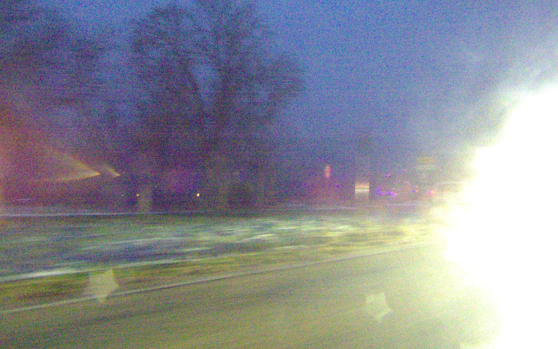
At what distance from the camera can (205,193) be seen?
25.3 meters

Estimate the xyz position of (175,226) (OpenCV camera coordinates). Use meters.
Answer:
(-3.05, 1.47, 9.47)

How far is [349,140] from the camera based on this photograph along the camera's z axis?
831 centimetres

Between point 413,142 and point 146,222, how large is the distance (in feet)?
39.2

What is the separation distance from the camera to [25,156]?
24.2m

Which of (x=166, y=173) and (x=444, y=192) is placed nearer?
(x=444, y=192)

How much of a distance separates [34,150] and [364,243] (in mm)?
28095

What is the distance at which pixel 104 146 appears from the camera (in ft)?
84.3

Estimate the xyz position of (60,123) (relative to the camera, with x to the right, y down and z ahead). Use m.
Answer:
(-8.77, -1.98, 12.86)

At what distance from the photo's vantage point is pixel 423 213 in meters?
13.5

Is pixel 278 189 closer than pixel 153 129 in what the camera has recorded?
No

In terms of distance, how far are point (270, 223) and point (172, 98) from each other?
557 cm

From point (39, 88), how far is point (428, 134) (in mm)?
15893

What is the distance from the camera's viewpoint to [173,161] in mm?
24849

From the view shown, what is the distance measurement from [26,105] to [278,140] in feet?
44.5

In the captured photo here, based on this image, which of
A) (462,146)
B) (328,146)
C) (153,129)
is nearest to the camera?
(153,129)

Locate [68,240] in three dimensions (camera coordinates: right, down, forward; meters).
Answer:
(-5.02, 1.50, 7.58)

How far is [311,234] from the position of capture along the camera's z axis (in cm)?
816

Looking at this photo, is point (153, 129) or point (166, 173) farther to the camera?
point (166, 173)

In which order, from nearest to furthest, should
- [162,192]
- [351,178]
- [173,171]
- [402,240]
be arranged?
1. [402,240]
2. [173,171]
3. [162,192]
4. [351,178]

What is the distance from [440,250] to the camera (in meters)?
7.19

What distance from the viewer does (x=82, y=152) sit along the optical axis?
23792 millimetres

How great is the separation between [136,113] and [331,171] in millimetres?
23948
